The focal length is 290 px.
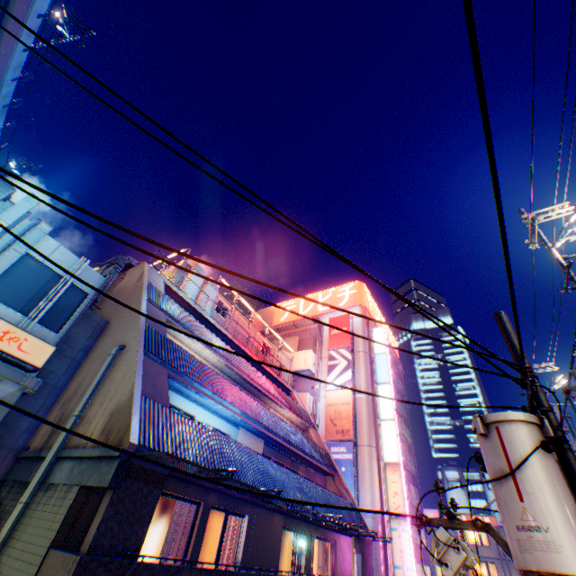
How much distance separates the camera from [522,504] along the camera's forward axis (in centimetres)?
335

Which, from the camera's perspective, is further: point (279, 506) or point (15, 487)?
point (279, 506)

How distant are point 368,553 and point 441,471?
60.1 m

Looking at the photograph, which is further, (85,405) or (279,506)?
(279,506)

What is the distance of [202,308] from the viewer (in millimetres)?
18828

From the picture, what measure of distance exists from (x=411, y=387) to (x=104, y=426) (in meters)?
82.6

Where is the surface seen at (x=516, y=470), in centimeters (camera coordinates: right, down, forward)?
(281, 224, 355)

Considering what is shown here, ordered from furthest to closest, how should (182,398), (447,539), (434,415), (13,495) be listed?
1. (434,415)
2. (182,398)
3. (13,495)
4. (447,539)

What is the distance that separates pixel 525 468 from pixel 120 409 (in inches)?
349

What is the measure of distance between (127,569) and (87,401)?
179 inches

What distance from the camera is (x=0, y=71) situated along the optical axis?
17.5 meters

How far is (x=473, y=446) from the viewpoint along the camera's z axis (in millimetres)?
62781

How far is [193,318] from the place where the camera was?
53.9 feet

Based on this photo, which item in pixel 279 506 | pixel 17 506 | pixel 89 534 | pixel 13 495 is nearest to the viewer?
pixel 89 534

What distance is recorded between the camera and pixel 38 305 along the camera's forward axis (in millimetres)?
8547

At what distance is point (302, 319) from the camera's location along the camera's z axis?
37.9 meters

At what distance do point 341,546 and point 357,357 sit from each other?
1605 centimetres

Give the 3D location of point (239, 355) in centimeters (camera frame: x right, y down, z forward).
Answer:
(-63, 88, 376)

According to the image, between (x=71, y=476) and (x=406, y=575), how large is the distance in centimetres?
2329

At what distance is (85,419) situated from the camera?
857cm

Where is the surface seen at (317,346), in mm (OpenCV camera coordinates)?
(3156, 6264, 31078)

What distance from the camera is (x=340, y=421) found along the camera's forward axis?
2566 cm

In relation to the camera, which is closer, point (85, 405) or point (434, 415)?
point (85, 405)
